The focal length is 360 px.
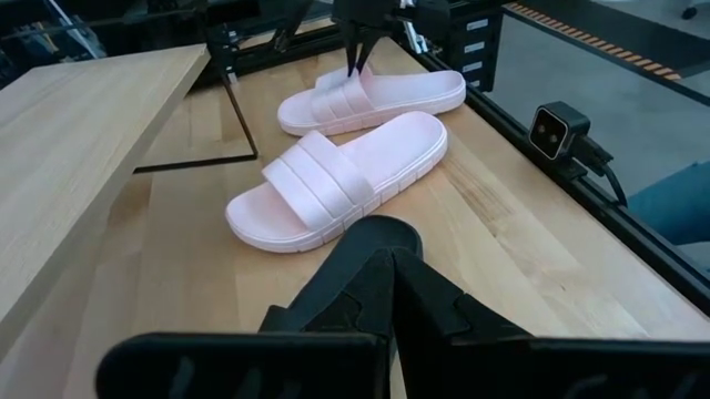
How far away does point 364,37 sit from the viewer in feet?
1.38

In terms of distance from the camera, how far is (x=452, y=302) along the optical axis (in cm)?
7.0

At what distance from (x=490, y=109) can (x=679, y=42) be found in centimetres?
232.8

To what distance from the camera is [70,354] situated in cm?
30.4

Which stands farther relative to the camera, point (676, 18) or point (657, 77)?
point (676, 18)

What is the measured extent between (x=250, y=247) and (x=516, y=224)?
0.26m

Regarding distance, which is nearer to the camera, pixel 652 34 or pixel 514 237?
pixel 514 237

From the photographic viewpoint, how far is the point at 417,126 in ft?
1.32

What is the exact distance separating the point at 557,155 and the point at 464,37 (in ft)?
1.51

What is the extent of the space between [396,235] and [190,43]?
0.51m

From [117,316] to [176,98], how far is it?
8.06 inches

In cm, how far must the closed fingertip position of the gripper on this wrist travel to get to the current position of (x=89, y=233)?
18.9

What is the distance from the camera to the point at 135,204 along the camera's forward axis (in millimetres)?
435

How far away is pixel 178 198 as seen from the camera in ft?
1.41

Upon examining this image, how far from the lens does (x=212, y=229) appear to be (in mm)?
387

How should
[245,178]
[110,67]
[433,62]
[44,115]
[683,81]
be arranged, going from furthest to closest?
[683,81] > [433,62] > [245,178] > [110,67] > [44,115]

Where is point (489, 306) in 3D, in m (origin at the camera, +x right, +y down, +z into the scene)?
(0.104, 0.081, 0.282)

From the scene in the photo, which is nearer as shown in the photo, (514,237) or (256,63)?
(514,237)

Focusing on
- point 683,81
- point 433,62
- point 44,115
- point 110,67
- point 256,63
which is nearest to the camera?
point 44,115

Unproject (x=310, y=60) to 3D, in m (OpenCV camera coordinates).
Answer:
(-0.088, -0.266, 0.663)

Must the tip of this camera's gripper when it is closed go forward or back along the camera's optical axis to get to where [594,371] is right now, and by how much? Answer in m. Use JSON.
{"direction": "back", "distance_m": 0.074}

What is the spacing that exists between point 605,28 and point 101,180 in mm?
2825

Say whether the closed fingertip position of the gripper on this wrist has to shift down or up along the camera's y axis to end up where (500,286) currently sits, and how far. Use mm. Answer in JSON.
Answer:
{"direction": "down", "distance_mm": 48}

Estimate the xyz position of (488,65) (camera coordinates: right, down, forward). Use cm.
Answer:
(28.7, -30.2, 78.3)

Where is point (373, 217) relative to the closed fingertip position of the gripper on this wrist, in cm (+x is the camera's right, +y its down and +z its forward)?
(0.4, -0.7, 21.5)

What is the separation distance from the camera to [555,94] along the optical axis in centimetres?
178.1

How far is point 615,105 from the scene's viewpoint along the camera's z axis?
1654 millimetres
